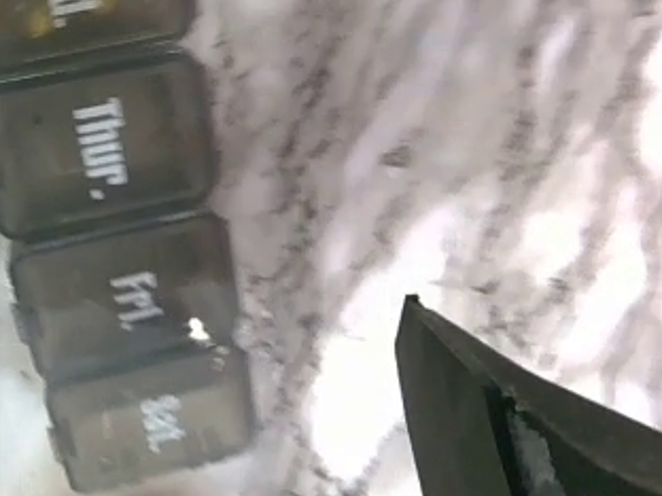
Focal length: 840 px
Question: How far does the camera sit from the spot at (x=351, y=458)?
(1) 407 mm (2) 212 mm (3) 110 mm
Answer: (2)

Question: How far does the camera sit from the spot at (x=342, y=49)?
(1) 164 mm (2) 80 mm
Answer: (1)

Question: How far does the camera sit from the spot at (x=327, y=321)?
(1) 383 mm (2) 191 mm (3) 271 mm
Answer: (2)

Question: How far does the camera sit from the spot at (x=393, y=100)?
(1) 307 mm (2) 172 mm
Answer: (2)

